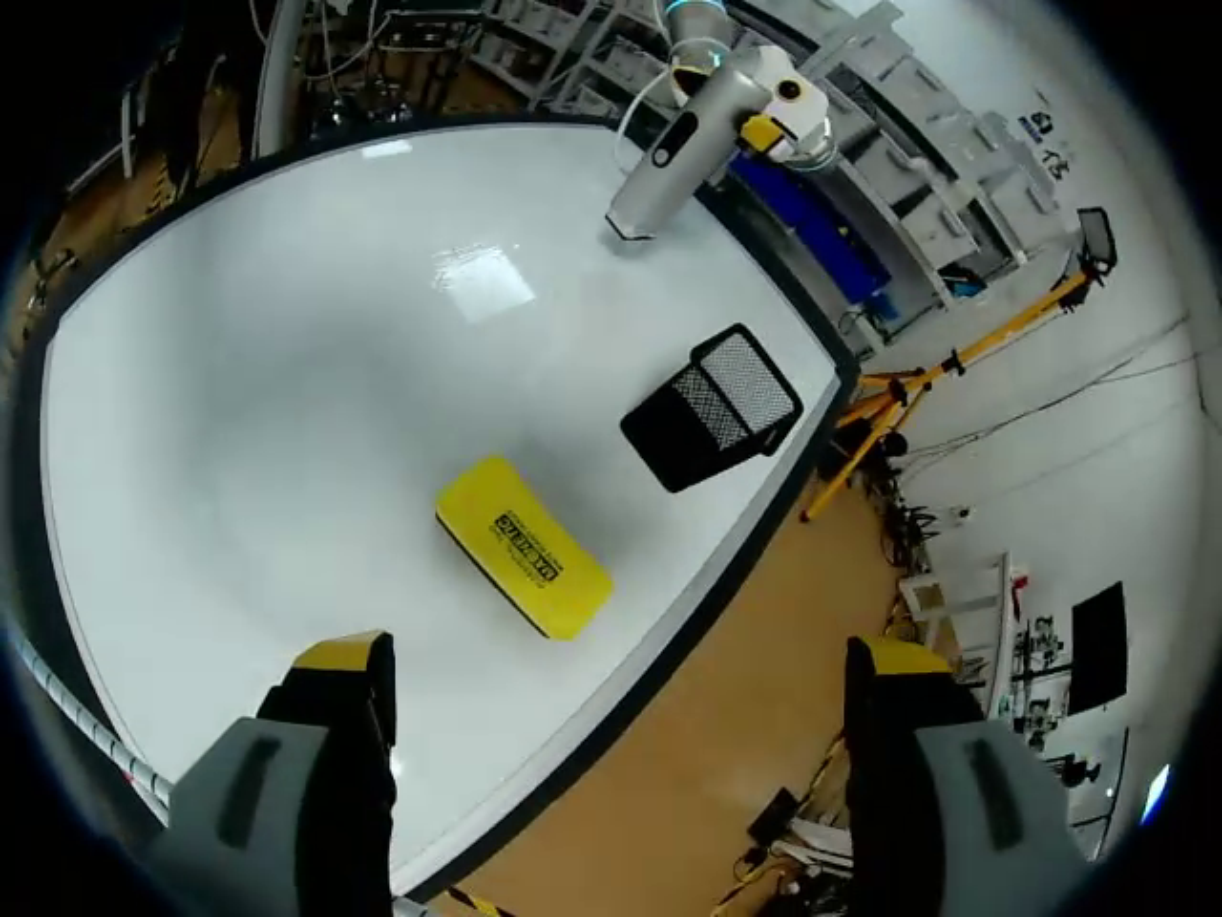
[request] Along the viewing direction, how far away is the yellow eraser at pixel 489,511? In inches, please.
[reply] 8.4 in
